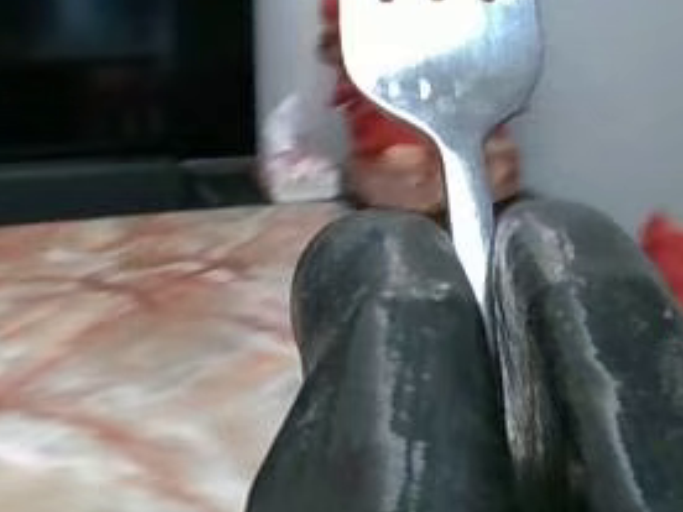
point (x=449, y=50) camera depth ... 115 millimetres.
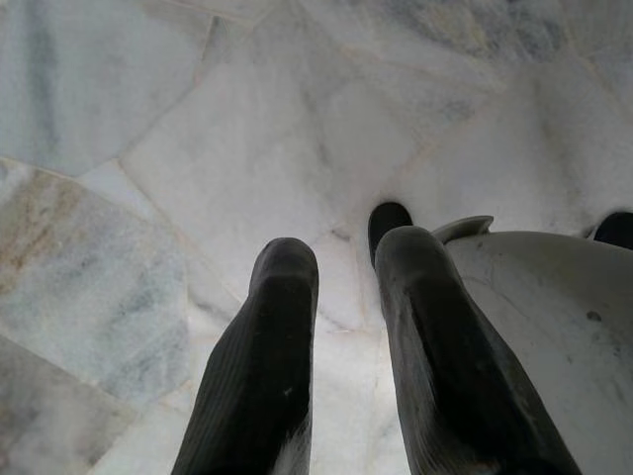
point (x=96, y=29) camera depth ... 633 millimetres.
